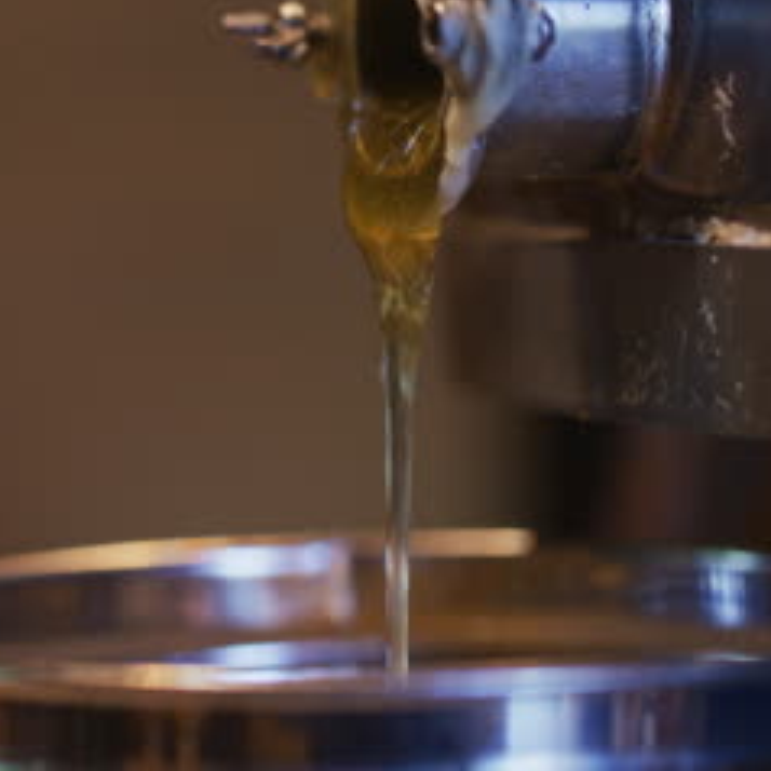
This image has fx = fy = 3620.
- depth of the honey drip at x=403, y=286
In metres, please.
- 0.837 m
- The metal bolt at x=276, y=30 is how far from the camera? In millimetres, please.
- 848 mm
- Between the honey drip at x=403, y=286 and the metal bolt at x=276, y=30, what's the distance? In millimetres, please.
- 68 mm
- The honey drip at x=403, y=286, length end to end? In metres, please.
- 0.128 m
